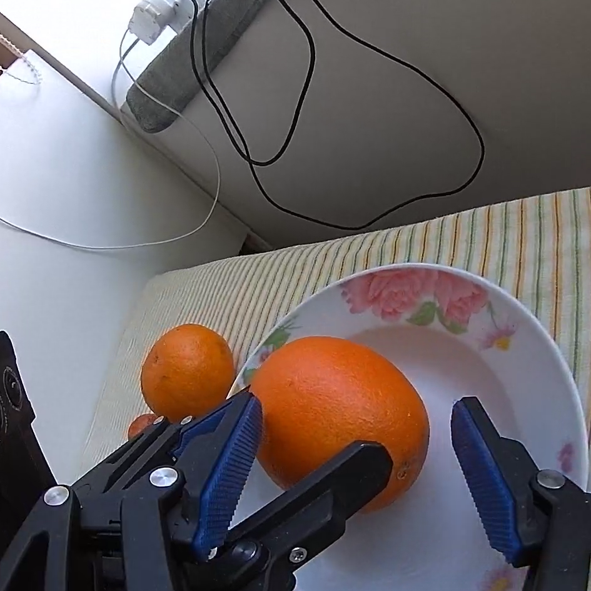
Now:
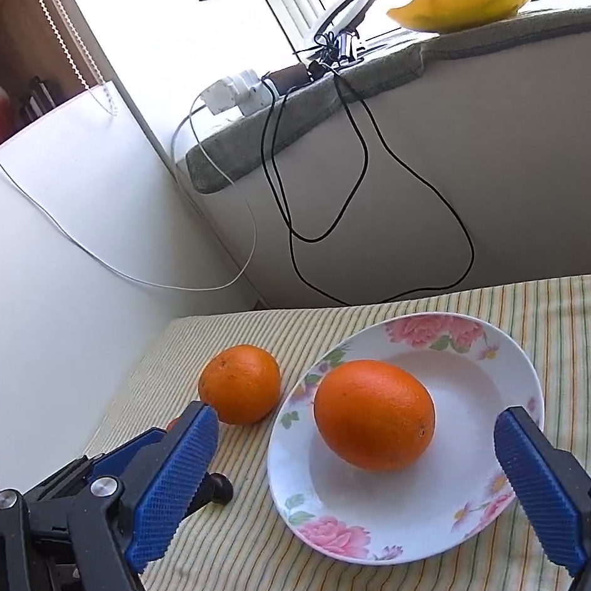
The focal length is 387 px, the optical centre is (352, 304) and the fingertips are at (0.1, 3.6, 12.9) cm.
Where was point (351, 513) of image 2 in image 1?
[304, 577]
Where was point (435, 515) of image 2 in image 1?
out of view
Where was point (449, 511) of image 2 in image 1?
out of view
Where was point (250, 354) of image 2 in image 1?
[187, 340]
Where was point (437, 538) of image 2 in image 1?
out of view
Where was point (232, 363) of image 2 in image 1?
[164, 358]
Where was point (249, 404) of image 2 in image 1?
[192, 410]
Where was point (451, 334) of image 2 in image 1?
[437, 300]
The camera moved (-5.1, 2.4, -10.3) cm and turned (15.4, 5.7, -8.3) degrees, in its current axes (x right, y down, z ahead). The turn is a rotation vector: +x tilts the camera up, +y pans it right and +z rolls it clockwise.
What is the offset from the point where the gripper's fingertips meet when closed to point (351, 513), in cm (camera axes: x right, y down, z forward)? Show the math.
Match in image 1: (304, 577)
Lens distortion: too large to triangulate
Depth ≈ 20.1 cm
Right of the camera ≈ -0.1 cm
Down from the camera ≈ 12.1 cm
Offset = (right, down, depth) − fingertips = (-0.1, 12.1, 20.1) − (0.1, 3.6, 12.9) = (-0.2, 8.5, 7.2) cm
Between the fingers? no
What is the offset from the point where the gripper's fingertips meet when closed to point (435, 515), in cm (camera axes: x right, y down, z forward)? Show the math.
Match in image 1: out of view, so can't triangulate
Depth ≈ 17.8 cm
Right of the camera ≈ 4.4 cm
Down from the camera ≈ 11.1 cm
Offset = (right, down, depth) − fingertips = (4.4, 11.1, 17.8) − (0.1, 3.6, 12.9) = (4.3, 7.5, 4.9) cm
Between the fingers? no
